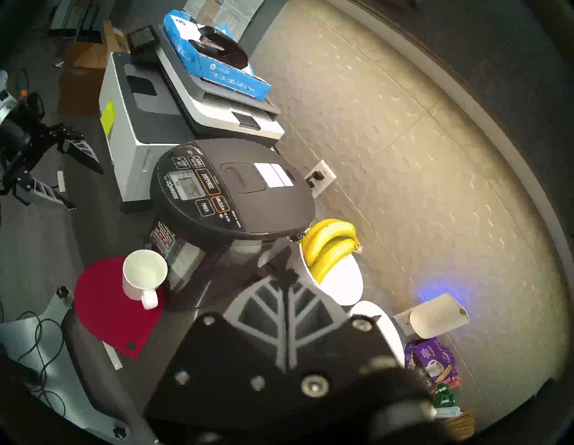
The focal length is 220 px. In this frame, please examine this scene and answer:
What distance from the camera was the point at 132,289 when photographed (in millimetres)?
366

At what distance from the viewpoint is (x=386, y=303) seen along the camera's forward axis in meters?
0.635

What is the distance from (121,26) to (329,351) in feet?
10.069

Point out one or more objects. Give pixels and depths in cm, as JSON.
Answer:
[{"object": "DISPENSE button", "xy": [207, 182], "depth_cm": 27.7}]

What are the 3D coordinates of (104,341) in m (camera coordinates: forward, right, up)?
(0.334, -0.331, -0.230)

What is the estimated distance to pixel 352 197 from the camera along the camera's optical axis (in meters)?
0.645

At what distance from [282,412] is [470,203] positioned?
24.34 inches

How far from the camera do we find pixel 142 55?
478mm

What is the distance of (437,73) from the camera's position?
0.385 meters

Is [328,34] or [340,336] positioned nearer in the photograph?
[340,336]

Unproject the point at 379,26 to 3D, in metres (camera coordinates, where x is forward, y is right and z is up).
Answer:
(0.428, 0.222, 0.445)

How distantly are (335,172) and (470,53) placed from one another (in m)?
0.492

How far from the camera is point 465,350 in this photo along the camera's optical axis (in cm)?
50.4

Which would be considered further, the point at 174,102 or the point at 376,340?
the point at 174,102

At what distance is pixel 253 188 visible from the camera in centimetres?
31.9

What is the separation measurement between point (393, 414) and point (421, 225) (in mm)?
605

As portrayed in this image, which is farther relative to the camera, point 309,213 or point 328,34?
point 328,34

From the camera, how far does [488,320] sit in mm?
461
